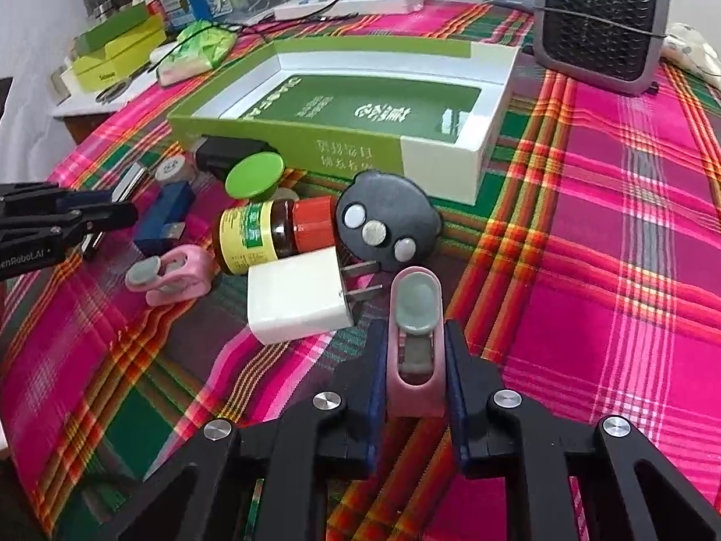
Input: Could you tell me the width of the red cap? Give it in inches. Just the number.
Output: 0.7
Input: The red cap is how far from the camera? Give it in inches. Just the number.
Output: 5.7
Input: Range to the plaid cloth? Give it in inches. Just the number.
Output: 5.9
